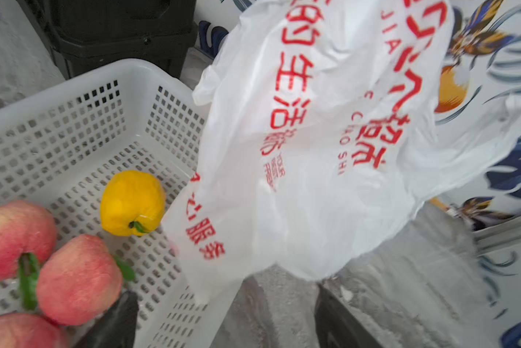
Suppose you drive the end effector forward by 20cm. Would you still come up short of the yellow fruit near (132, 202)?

nope

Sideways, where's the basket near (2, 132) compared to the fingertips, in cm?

left by 21cm

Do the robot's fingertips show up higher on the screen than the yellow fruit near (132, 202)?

nope

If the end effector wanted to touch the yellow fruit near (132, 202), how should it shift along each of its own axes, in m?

left by 0.11m, down by 0.07m, forward by 0.16m

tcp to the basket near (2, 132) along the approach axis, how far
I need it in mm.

about 152mm

